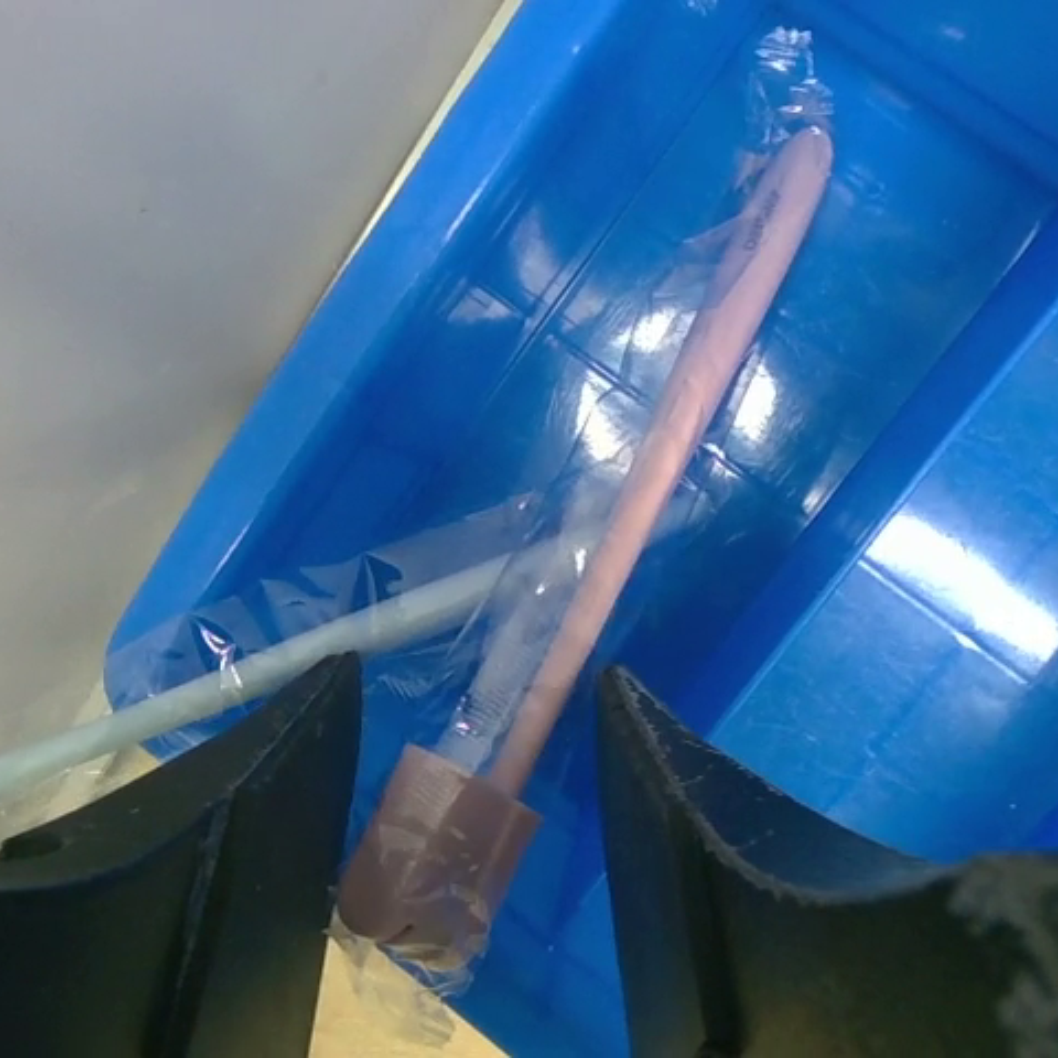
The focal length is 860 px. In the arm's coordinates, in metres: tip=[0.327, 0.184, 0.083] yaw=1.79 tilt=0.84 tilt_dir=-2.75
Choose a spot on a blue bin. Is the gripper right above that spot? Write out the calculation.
Blue bin: at (937, 616)
Going straight down, the gripper lands at: (475, 677)
Offset right in the image: about 0.093 m
Offset up in the image: about 0.005 m
Image right, in the arm's axes = (cos(yaw), sin(yaw)) = (cos(1.79), sin(1.79)) = (-0.217, 0.976)
Image up, in the arm's axes = (-sin(yaw), cos(yaw)) = (-0.976, -0.217)
Move = offset right * image right + offset up * image up = 0.093 * (-0.217, 0.976) + 0.005 * (-0.976, -0.217) = (-0.025, 0.090) m
Goal = tip + move = (0.327, 0.184) + (-0.025, 0.090) = (0.302, 0.274) m
Length of the move = sqrt((-0.025)^2 + 0.090^2) = 0.093 m
Lined up (within 0.02 m)? 0.093 >= 0.02, so no
